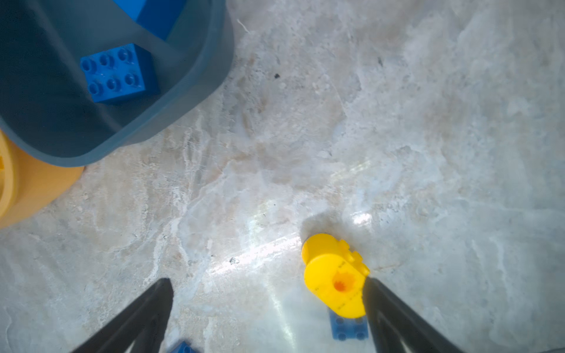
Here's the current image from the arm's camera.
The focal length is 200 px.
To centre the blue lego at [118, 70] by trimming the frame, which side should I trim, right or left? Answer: Right.
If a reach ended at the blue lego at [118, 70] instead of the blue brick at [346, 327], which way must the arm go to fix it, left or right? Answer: Right.
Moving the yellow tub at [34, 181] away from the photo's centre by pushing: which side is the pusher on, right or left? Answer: Right.
